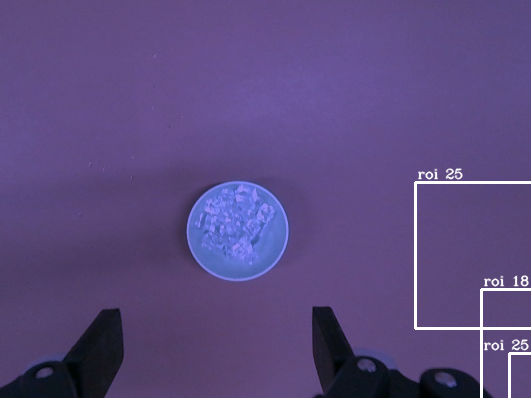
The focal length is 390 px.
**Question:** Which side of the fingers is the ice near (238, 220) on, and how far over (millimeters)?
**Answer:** 9 mm to the right

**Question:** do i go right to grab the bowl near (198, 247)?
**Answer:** no

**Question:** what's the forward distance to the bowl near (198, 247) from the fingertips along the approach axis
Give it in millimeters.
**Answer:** approximately 367 mm

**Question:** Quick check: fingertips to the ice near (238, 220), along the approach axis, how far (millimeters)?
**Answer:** approximately 372 mm

